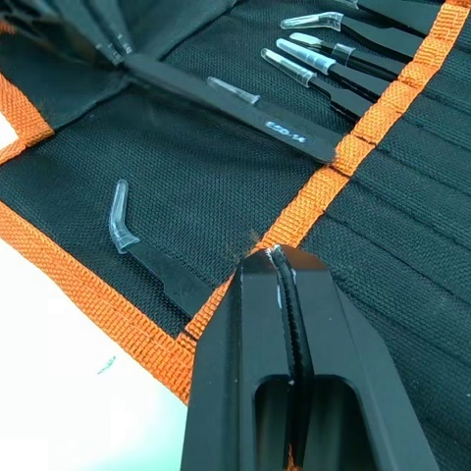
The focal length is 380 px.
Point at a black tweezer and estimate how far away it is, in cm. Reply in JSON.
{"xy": [379, 66], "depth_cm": 13.3}
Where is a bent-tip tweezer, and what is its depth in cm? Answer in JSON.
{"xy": [366, 85], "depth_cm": 12.8}
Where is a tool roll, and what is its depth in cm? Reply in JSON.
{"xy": [425, 218], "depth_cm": 10.7}
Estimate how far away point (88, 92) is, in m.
0.14
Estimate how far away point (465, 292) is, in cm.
9.6
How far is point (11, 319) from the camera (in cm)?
11.0
